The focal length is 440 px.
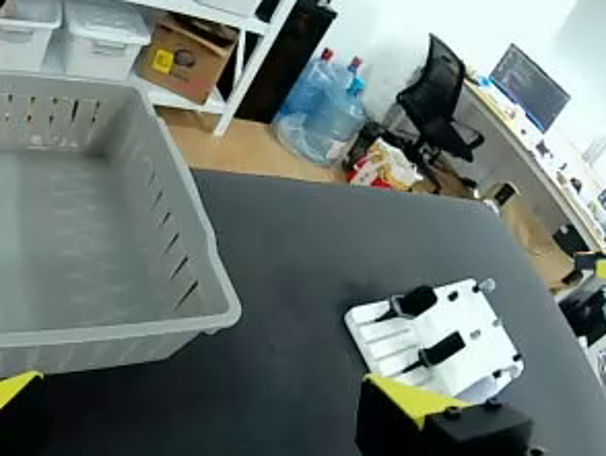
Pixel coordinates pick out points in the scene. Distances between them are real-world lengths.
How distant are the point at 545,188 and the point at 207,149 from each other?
214.2cm

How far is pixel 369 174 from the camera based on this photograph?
6.933 ft

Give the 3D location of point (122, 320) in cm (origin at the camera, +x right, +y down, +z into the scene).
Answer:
(-12.8, 6.8, 28.9)

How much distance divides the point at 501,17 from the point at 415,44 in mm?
840

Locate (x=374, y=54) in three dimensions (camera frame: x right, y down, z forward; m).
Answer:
(0.482, -1.059, 2.543)

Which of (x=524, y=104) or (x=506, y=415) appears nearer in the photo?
(x=506, y=415)

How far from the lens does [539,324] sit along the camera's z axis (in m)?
0.693

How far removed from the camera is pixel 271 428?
299 mm

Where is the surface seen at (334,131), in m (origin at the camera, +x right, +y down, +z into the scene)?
(0.168, -0.474, 2.116)

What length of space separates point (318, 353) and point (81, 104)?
0.305 metres

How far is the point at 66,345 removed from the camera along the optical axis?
7.60 inches

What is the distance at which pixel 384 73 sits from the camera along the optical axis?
2695 millimetres

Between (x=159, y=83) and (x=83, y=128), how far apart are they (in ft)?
4.745

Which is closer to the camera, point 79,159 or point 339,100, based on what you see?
point 79,159

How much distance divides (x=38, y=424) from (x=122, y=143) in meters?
0.323

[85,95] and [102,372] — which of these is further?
[85,95]

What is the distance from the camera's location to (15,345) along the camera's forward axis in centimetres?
17.1

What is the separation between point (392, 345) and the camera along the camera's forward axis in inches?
16.72

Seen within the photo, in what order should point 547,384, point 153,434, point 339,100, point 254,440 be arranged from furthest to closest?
point 339,100 > point 547,384 > point 254,440 > point 153,434

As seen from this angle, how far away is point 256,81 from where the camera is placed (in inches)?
79.68

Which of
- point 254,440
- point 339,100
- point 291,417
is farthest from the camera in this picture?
point 339,100

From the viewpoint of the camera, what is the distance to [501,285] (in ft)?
2.282

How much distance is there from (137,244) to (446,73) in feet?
7.618
